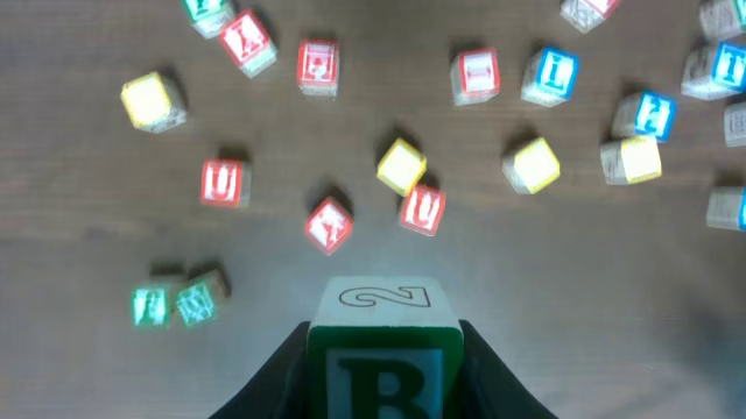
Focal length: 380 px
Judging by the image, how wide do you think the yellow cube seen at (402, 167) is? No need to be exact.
3 cm.
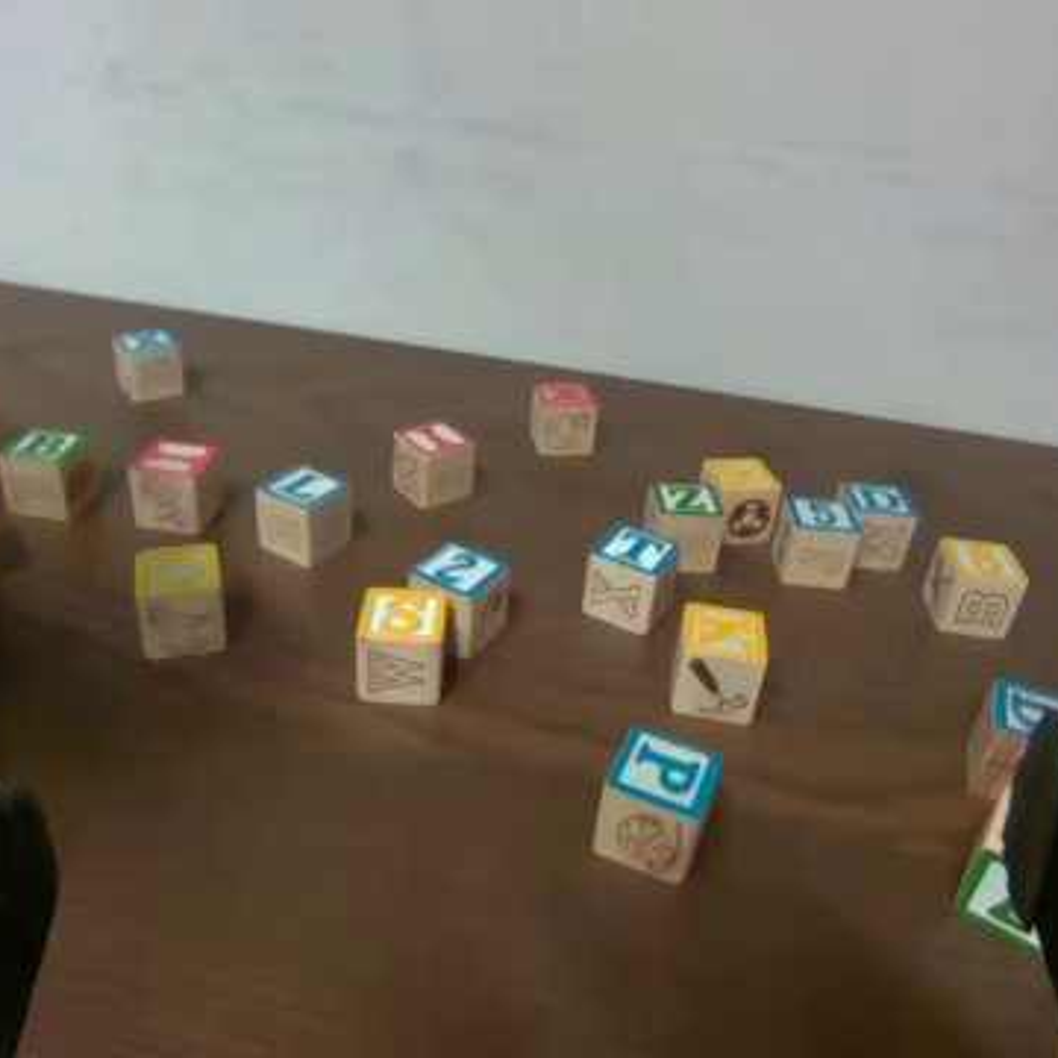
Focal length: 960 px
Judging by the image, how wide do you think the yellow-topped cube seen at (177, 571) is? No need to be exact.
3 cm.
